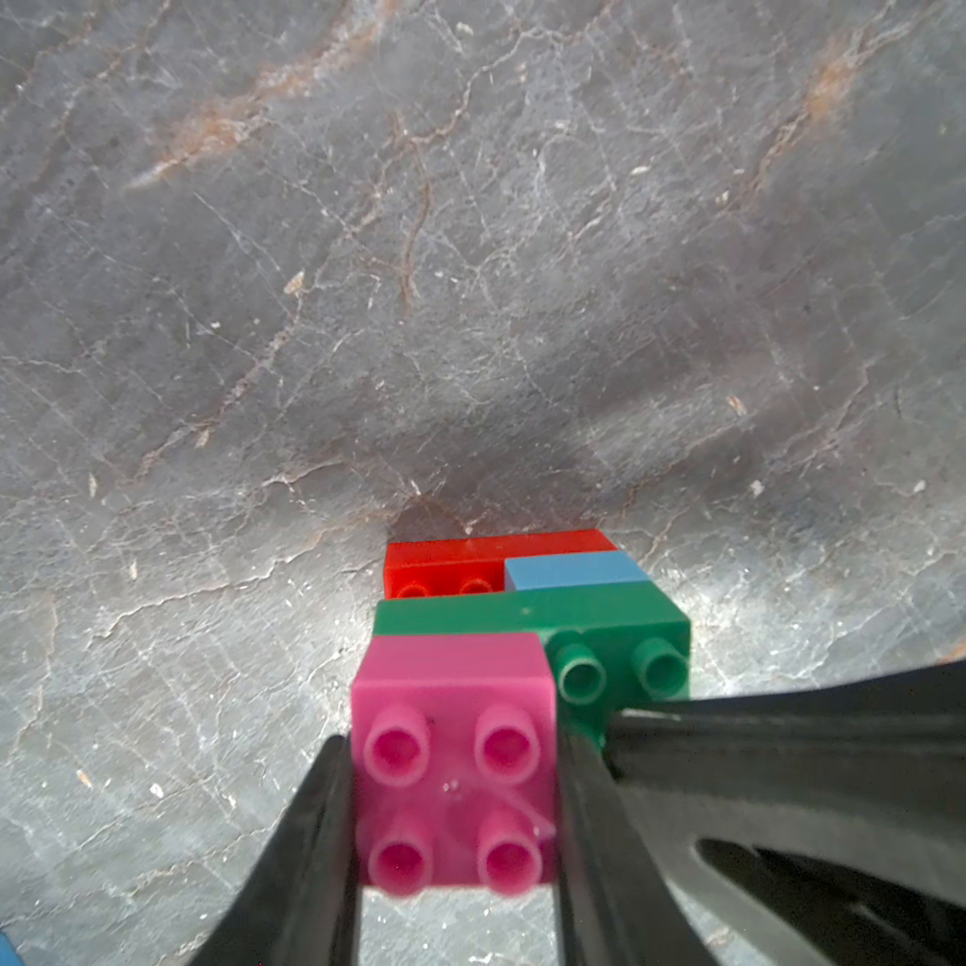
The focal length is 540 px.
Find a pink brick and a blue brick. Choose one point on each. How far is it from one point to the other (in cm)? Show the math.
Pink brick: at (451, 695), depth ≈ 8.2 cm
Blue brick: at (563, 568), depth ≈ 13.1 cm
Difference in the image plane ≈ 2.9 cm
Depth difference = 13.1 - 8.2 = 4.9 cm
Total distance = √(difference in the image plane² + depth difference²) = √(2.9² + 4.9²) = 5.7 cm
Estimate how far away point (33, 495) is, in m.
0.149
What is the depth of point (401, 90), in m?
0.137
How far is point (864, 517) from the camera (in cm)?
16.6
